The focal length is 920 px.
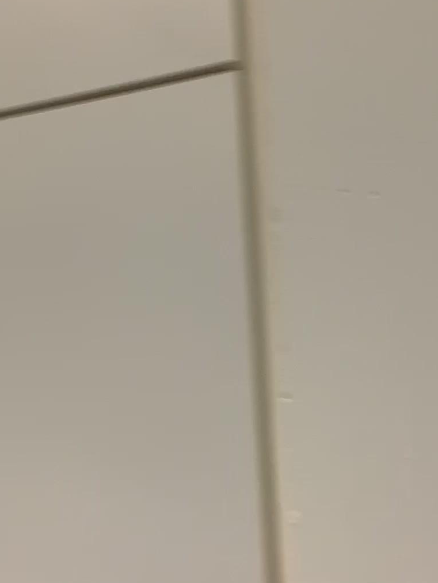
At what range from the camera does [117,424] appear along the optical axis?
889mm

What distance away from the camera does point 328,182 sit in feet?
2.71

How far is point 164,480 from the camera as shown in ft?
2.84

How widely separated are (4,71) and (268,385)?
1.51 ft

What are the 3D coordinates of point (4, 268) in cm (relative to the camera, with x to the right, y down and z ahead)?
(-22, -2, 96)

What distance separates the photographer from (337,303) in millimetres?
800

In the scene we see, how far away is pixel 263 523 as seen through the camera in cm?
83

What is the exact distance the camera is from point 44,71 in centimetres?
99

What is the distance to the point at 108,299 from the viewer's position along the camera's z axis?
0.91m

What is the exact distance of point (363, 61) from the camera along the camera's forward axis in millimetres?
837

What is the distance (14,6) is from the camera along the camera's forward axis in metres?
1.02

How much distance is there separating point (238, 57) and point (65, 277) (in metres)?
0.28

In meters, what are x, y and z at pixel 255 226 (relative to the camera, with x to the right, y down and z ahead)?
(0.03, -0.06, 0.87)

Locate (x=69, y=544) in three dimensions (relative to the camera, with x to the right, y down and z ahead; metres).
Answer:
(-0.14, 0.25, 0.88)
